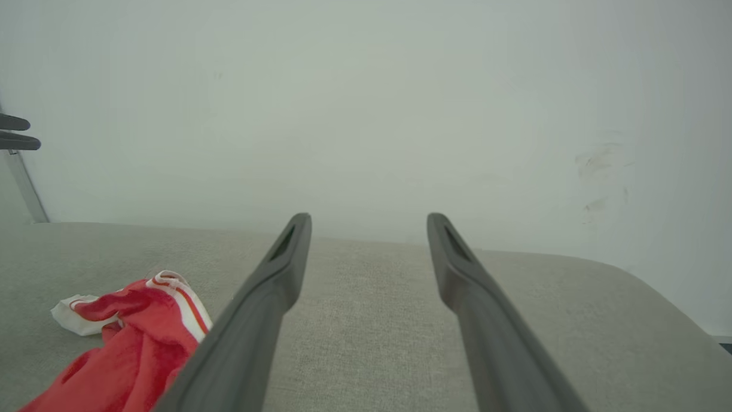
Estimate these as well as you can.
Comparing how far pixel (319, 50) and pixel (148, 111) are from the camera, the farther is pixel (148, 111).
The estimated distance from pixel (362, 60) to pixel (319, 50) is 0.084 m.
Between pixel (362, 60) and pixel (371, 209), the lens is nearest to pixel (362, 60).
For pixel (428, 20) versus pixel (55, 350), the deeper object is pixel (428, 20).
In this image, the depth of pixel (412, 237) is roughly 0.657 m.
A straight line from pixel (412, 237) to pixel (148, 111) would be 0.657 m long.
